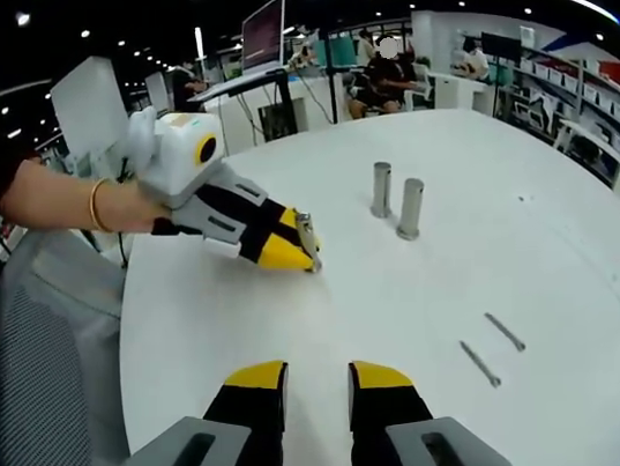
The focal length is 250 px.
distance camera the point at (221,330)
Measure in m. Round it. 0.20 meters
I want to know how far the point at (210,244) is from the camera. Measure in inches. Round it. 7 inches
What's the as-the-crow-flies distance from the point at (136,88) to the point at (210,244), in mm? 5312 millimeters
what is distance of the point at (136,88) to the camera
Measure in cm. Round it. 324 centimeters
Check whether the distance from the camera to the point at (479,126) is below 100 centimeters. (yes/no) yes
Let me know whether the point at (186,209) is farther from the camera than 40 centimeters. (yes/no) no
